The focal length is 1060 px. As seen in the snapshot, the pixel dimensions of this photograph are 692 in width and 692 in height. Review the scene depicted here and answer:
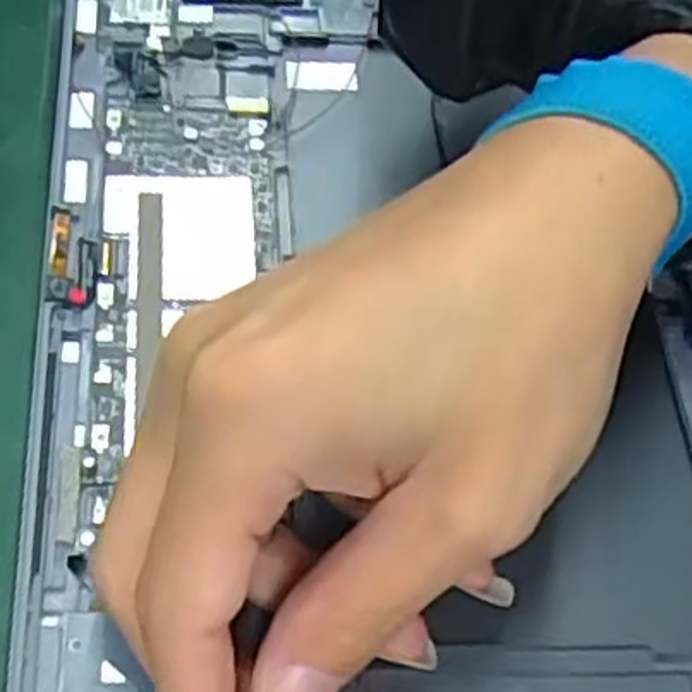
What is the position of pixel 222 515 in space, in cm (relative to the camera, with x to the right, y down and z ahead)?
(-2.0, 2.7, 16.9)

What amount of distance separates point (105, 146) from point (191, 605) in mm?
151

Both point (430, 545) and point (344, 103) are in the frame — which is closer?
point (430, 545)

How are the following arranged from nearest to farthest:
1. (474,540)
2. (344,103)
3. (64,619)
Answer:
(474,540) → (64,619) → (344,103)

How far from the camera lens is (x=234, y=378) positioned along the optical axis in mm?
166

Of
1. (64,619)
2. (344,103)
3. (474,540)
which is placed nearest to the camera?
(474,540)

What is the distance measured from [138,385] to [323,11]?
14.1 centimetres

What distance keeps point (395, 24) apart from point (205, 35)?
0.078 m

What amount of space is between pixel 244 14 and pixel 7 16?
0.075m

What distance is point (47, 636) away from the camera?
21.5 centimetres

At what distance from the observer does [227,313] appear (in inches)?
7.18

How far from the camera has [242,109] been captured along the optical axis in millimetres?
294

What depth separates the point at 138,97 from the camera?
291 mm

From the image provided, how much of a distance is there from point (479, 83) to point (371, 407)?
117 millimetres

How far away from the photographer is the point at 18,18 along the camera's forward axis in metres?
0.316

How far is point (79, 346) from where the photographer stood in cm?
25.1

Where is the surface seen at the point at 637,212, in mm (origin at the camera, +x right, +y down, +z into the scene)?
(52, -24, 192)

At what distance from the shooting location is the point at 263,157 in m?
0.286

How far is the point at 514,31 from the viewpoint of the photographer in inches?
9.66

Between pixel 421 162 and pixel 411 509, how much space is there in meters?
0.158

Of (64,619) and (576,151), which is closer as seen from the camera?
(576,151)

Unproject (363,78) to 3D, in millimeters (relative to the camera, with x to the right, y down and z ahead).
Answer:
(5, -79, 308)

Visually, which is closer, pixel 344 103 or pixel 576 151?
pixel 576 151
